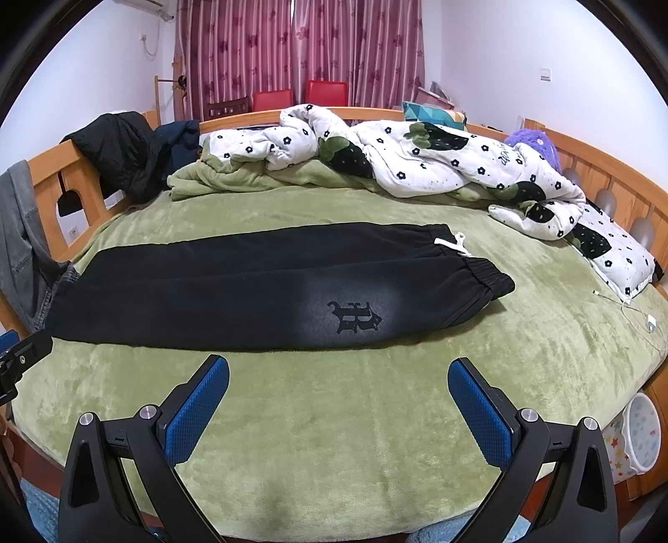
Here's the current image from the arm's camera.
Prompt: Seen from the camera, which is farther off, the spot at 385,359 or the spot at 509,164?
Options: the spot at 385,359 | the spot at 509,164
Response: the spot at 509,164

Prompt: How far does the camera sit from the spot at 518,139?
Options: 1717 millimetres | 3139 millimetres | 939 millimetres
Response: 939 millimetres

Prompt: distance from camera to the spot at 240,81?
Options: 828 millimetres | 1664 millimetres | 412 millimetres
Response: 1664 millimetres

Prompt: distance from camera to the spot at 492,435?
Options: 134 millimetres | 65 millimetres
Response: 65 millimetres

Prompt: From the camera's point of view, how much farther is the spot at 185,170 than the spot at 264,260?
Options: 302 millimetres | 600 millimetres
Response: 302 millimetres

